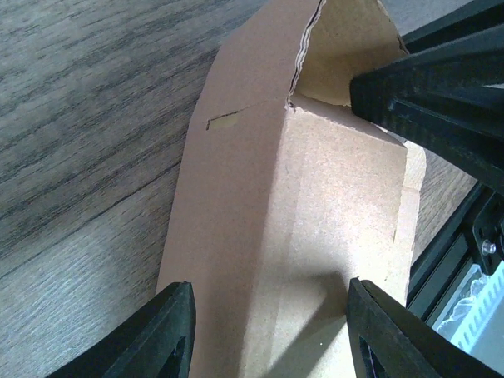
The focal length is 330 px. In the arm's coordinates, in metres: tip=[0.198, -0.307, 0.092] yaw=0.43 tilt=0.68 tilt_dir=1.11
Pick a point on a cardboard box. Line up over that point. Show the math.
Cardboard box: pixel (296, 202)
Going straight down, the gripper lands at: (271, 299)
Gap right in the image ≈ 0.001 m
Gap up in the image ≈ 0.028 m
Image right, in the arm's axes = (cos(yaw), sin(yaw)) = (cos(0.43), sin(0.43)) = (0.909, 0.417)
Image up, in the arm's axes = (-sin(yaw), cos(yaw)) = (-0.417, 0.909)
Move = gap right × image right + gap up × image up = 0.001 × (0.909, 0.417) + 0.028 × (-0.417, 0.909) = (-0.011, 0.026) m
Goal = tip + move = (0.198, -0.307) + (-0.011, 0.026) = (0.187, -0.281) m
Length of the move = √((-0.011)² + 0.026²) = 0.028 m
Lined up already (within 0.02 m)? 0.028 ≥ 0.02, so no
